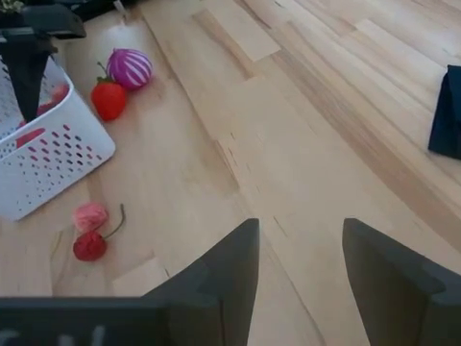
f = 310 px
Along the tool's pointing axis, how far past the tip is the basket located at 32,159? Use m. The basket located at 32,159: 0.166 meters.
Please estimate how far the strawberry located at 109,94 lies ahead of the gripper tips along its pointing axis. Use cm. Looks like 28.1 centimeters.
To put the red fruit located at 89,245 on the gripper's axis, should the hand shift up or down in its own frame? In the gripper frame, pointing straight at the red fruit located at 89,245 requires the gripper to move down.
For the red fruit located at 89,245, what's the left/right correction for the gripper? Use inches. For the red fruit located at 89,245: 6.9 inches to the left.
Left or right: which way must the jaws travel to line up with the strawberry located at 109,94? Going by the photo, left.
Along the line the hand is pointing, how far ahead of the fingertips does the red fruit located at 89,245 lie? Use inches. It's 5.4 inches.
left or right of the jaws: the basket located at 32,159 left
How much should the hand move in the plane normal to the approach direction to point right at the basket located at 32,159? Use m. The sideways and vertical offset from the gripper's axis to the basket located at 32,159 is 0.228 meters to the left and 0.028 meters down.
